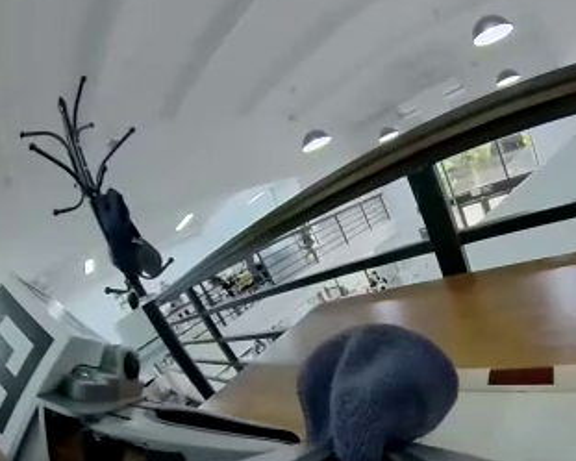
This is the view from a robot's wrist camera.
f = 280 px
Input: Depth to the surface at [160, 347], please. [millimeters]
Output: Approximately 2256 millimeters.
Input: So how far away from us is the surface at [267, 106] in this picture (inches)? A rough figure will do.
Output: 241 inches, roughly.
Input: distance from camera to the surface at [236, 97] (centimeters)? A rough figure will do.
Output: The surface at [236, 97] sits about 556 centimeters away.
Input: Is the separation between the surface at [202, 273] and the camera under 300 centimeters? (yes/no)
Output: yes
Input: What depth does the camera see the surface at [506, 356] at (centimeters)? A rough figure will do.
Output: Close to 22 centimeters.
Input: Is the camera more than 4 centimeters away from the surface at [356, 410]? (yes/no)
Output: yes
